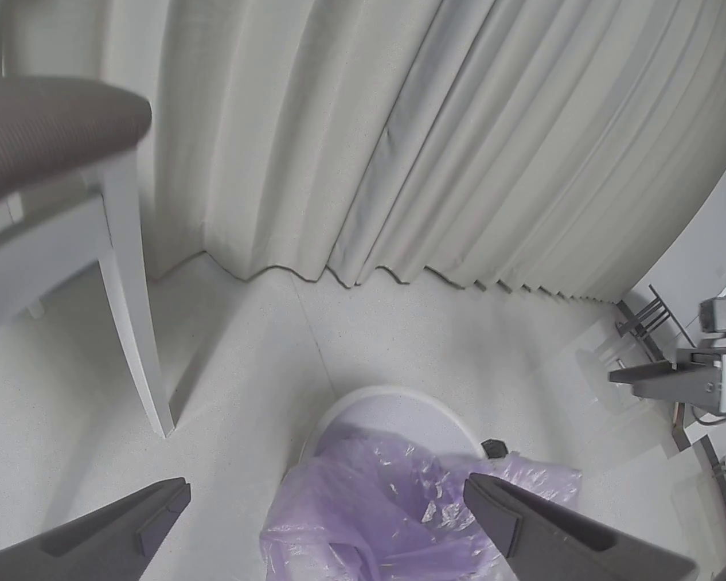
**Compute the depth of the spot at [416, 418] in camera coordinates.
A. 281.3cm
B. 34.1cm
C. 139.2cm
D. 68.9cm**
B. 34.1cm

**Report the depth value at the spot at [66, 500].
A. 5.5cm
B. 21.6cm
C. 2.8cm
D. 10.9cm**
B. 21.6cm

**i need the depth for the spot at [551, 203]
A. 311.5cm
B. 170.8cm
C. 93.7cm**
C. 93.7cm

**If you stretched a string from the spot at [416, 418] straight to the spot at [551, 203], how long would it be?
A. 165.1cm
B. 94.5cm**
B. 94.5cm

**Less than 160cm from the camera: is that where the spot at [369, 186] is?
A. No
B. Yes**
B. Yes

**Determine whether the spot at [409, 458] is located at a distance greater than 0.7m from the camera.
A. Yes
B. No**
B. No

